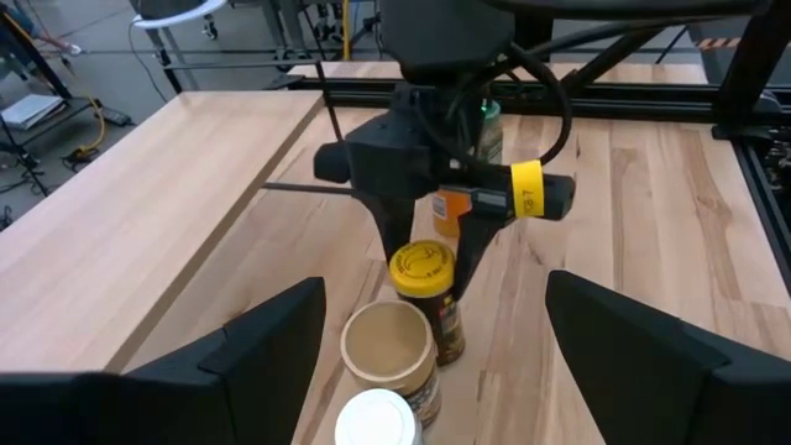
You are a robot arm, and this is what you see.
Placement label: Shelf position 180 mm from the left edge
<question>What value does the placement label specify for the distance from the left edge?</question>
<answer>180 mm</answer>
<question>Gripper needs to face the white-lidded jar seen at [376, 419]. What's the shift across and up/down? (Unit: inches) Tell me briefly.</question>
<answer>Just 0.9 inches left and 4.7 inches down.</answer>
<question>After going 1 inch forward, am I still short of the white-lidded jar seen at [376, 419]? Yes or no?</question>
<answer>Yes.</answer>
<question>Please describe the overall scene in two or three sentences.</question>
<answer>A black robotic gripper is positioned around a jar with a yellow lid on a light wooden work surface. Other containers stand nearby, including one with a tan lid and one with a white lid in the foreground. Black frame bars border the table, and cables and equipment are visible on the grey floor beyond it.</answer>
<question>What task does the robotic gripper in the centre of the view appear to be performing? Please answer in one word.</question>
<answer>Grasping</answer>
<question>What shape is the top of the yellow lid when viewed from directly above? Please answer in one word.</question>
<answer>Circular</answer>
